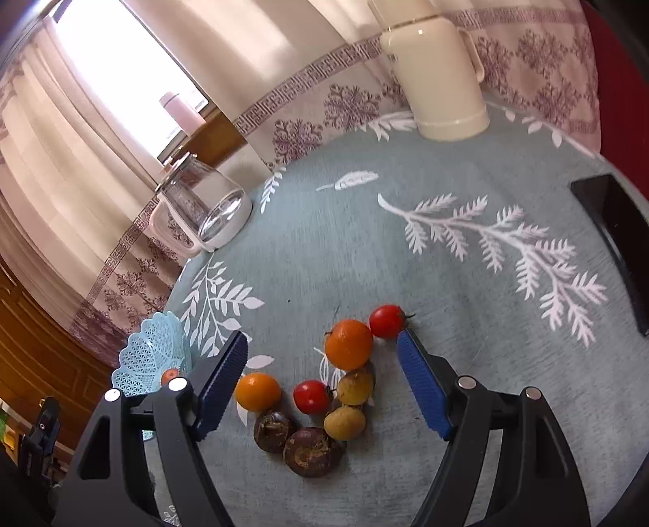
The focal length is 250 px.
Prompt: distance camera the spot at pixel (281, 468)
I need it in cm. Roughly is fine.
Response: 15

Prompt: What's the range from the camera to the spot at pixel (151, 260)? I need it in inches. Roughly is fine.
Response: 28

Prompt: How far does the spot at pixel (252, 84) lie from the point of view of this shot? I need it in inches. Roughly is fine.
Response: 17

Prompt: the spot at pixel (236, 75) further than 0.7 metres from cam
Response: Nope.

